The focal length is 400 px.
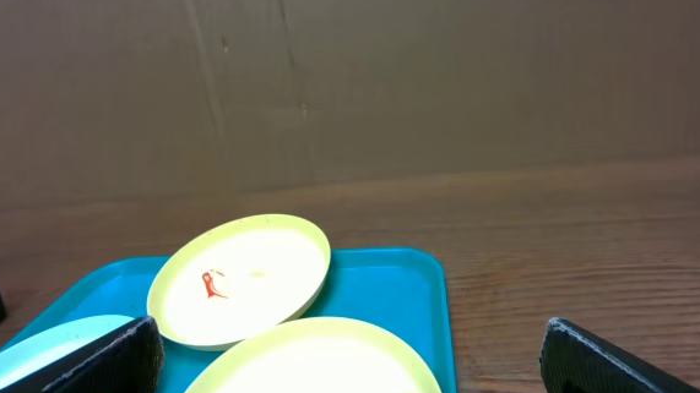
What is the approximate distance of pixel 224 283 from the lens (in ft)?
1.38

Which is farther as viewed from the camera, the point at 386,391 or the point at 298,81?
the point at 298,81

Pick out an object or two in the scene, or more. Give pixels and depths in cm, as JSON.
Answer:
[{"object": "back plate", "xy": [240, 278], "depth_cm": 42.5}, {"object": "tray", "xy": [390, 285], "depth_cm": 39.4}, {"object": "brown wall", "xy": [451, 72], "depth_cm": 56.1}]

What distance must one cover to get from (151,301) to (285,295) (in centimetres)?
13.1

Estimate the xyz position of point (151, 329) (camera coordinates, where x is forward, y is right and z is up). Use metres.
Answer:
(0.091, -0.046, -0.031)

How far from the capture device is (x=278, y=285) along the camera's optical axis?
407 millimetres

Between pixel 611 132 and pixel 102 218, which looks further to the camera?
pixel 102 218

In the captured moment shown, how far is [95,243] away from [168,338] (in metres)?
0.33

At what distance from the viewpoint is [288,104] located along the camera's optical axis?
615 millimetres

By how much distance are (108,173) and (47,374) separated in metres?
0.76

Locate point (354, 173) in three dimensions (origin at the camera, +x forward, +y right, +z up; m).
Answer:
(0.647, 0.008, 0.038)

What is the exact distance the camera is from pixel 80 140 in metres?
0.69

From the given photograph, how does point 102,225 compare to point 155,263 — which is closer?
point 155,263

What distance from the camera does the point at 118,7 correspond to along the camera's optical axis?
589 millimetres

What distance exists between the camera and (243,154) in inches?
26.06

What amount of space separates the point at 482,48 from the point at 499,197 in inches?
8.13

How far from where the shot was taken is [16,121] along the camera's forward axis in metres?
0.70

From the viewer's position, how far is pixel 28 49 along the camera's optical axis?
25.03 inches
